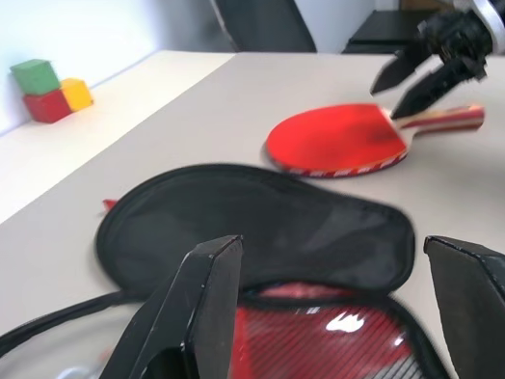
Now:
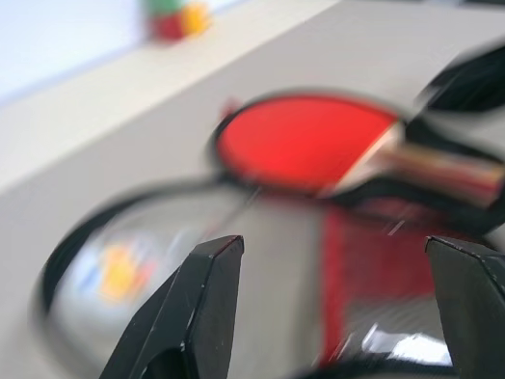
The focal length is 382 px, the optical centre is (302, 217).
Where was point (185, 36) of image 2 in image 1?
[67, 115]
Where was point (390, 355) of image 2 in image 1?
out of view
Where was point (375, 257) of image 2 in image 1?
[289, 342]
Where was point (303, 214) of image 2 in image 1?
hidden
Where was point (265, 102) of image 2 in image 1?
[158, 179]
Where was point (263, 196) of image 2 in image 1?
hidden
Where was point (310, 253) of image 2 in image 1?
hidden
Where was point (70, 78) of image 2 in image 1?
out of view
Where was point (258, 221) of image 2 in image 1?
hidden
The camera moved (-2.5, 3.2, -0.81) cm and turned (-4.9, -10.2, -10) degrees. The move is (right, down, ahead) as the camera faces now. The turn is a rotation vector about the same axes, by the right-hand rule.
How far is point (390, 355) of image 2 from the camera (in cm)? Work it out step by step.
In image 1: out of view, so can't triangulate
Estimated depth: about 20.2 cm
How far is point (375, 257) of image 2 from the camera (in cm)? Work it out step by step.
In image 1: (289, 342)
Lens distortion: small
Without the rotation = (289, 342) rotated by (4.9, 10.2, 10) degrees = (338, 309)
Parallax in y = 309 - 257 = 52 px
Pixels from centre = 309 - 217 = 92 px
Depth = (focal length * move down - pixels from centre * move ahead) / parallax = (382 * 3.2 - 92 * (-0.81)) / 52 = (1222.4 - (-74.52)) / 52 = 1296.92 / 52 = 24.9 cm
